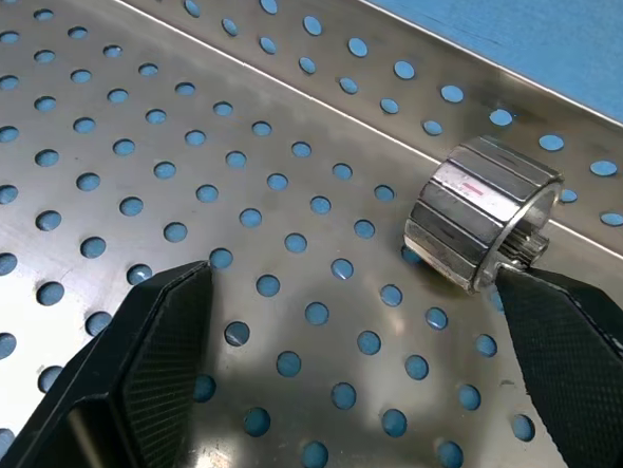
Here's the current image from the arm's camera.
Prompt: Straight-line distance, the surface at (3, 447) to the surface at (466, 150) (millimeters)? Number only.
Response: 117

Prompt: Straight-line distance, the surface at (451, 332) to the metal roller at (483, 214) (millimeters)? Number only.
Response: 31

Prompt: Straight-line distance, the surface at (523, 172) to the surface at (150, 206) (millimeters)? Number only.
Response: 90

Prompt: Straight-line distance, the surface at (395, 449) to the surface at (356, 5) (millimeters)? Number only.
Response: 105

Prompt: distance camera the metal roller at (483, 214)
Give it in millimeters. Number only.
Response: 92

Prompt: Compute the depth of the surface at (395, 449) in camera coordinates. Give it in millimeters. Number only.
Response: 90

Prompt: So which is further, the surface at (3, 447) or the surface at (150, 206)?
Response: surface at (150, 206)

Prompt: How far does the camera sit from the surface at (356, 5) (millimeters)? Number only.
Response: 104

